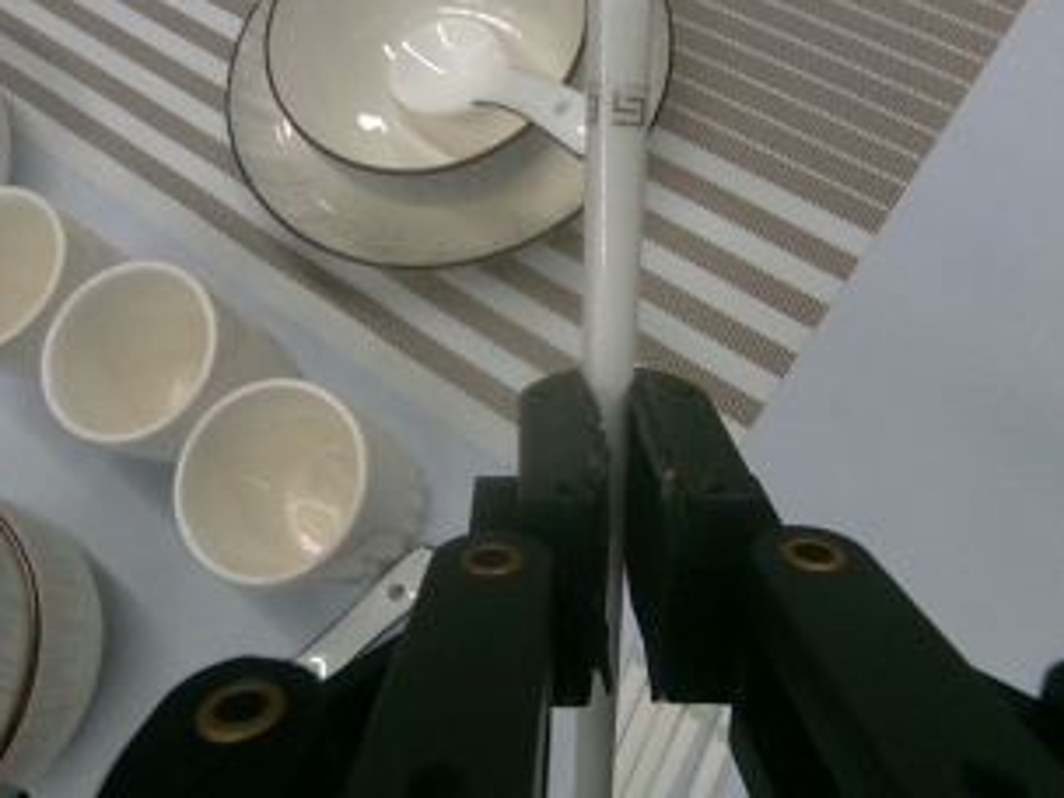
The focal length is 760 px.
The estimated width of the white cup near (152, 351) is 6.4 centimeters.
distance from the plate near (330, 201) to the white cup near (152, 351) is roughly 9.2 centimeters
